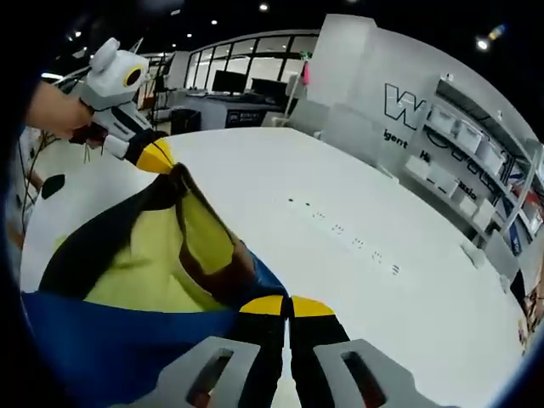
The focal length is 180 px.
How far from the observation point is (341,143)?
140.5 cm

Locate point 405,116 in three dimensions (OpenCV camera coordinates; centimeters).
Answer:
(164.0, -126.4, 170.6)

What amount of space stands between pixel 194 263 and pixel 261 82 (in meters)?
3.955

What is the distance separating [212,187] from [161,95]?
486.1cm

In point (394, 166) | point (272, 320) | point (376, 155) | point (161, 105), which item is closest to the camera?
point (272, 320)

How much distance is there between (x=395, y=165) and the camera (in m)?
2.052

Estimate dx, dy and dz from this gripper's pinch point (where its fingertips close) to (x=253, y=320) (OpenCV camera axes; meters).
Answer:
(-0.025, -0.003, -0.053)

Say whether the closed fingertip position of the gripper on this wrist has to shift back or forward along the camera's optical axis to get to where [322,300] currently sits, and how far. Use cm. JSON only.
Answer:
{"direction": "forward", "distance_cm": 6.5}

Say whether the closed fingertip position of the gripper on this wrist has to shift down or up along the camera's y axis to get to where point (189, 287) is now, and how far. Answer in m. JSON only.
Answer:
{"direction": "down", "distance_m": 0.021}

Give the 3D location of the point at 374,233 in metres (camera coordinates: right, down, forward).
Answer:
(0.189, 0.043, 0.331)

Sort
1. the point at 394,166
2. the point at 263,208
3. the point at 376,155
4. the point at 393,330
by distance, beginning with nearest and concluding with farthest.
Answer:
the point at 393,330, the point at 263,208, the point at 376,155, the point at 394,166

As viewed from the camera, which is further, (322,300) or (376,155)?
(376,155)

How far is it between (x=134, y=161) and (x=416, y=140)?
2462 mm

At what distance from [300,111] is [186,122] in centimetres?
156.6

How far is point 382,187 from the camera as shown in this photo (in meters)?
0.574

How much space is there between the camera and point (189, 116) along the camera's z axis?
1946 millimetres

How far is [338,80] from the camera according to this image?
2.072 metres

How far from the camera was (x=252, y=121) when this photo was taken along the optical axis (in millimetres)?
2116

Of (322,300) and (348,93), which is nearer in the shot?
(322,300)

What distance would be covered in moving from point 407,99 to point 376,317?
8.710 feet

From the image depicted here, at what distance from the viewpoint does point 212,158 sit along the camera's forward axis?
413 millimetres

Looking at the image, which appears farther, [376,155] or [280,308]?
[376,155]

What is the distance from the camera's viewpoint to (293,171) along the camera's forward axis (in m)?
0.462

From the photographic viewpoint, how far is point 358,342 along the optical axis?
0.053m

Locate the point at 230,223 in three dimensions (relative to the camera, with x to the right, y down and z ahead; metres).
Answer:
(-0.075, 0.016, 0.258)

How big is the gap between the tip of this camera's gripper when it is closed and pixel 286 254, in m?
0.110

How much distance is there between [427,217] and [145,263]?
2.573ft
